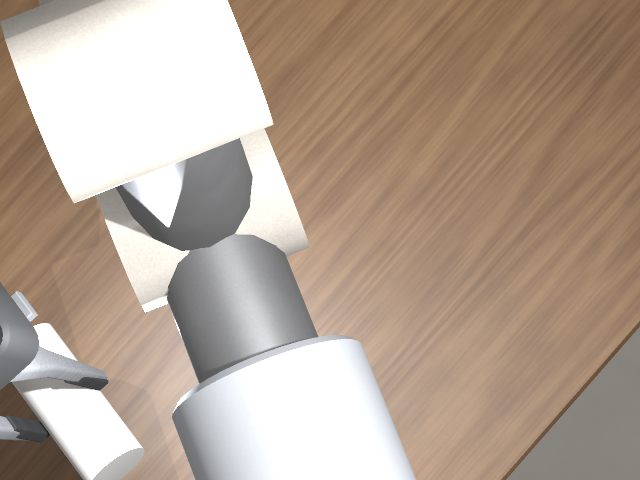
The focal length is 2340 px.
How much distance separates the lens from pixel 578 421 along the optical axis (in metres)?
2.035

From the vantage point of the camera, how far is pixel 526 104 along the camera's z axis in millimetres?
1214

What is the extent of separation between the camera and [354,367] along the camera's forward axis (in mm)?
838

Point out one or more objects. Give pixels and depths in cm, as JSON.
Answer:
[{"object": "cylinder", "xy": [81, 420], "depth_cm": 106.9}]

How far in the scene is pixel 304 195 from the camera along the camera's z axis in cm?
120.9

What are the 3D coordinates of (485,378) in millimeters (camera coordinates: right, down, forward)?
(85, 71, 1199)

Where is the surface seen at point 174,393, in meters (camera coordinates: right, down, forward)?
(-0.074, 0.079, 1.199)

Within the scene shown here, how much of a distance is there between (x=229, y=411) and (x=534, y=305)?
406mm

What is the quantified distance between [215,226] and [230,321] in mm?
36

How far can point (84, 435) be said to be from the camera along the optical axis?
106.7cm

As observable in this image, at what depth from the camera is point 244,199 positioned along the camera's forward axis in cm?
83.6

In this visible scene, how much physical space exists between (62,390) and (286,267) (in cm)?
24.4

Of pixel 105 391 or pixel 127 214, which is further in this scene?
pixel 105 391

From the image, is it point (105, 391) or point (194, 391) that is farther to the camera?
point (105, 391)

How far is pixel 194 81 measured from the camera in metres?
0.697

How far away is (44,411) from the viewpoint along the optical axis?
1.077 metres

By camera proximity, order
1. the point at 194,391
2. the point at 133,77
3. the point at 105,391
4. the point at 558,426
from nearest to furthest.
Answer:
1. the point at 133,77
2. the point at 194,391
3. the point at 105,391
4. the point at 558,426

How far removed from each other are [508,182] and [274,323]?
1.272 feet
